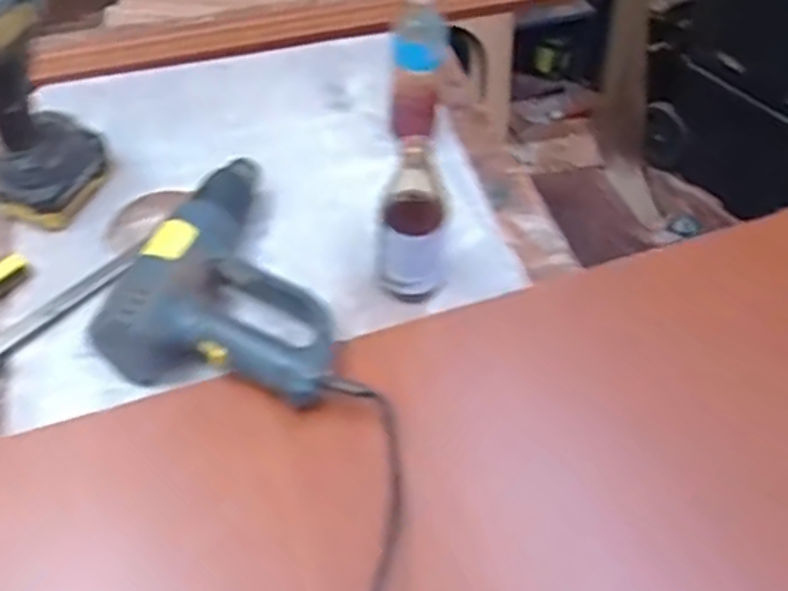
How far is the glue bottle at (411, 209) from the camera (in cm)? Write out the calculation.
Opposite edges: (414, 136), (411, 303)
Physical size: about 14.7 cm
Size in pixels = sqrt((414 - 411)^2 + (303 - 136)^2) = 167 px
Focal length: about 820 px
Distance = focal length * physical size / size in pixels = 820 * 14.7 / 167 = 72.2 cm
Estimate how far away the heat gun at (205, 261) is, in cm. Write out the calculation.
Opposite edges: (247, 158), (247, 381)
Physical size: about 20.2 cm
Size in pixels = 381 - 158 = 223 px
Distance = focal length * physical size / size in pixels = 820 * 20.2 / 223 = 74.3 cm
